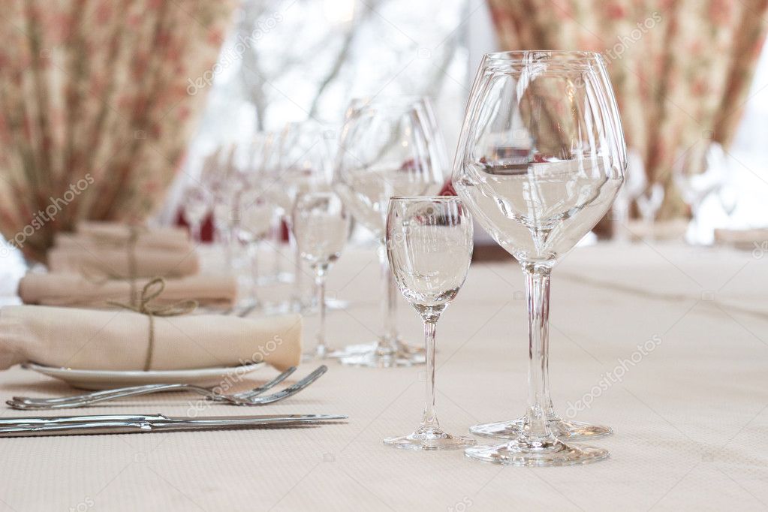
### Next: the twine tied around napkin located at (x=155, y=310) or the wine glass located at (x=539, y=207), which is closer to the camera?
wine glass

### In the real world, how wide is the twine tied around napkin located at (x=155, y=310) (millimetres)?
62

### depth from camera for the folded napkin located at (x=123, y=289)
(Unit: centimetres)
139.9

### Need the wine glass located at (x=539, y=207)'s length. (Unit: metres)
0.217

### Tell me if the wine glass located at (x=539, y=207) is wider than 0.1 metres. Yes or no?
No.

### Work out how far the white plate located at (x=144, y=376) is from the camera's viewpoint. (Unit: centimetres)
98.8

